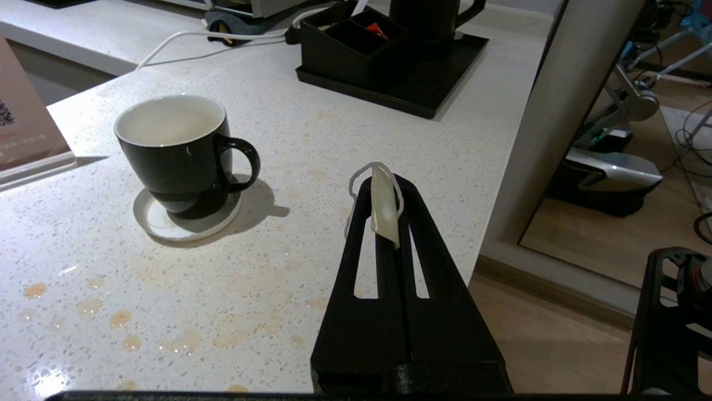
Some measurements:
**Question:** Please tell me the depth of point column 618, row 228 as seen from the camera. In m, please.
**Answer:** The depth is 1.522 metres.

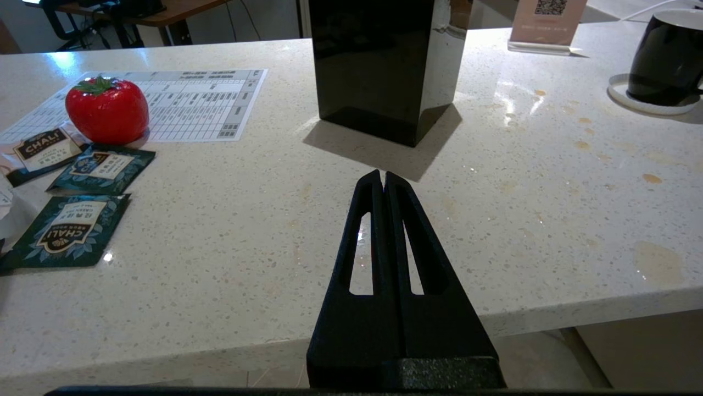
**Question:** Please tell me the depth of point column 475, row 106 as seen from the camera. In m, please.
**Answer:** The depth is 0.481 metres.

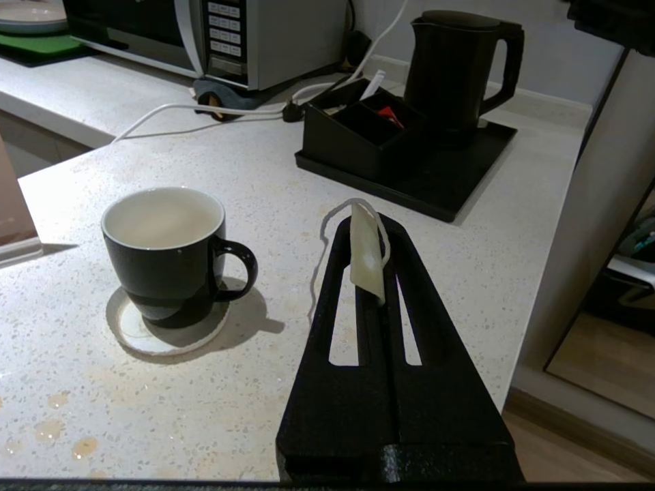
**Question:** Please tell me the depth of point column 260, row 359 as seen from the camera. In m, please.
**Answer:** The depth is 0.367 metres.

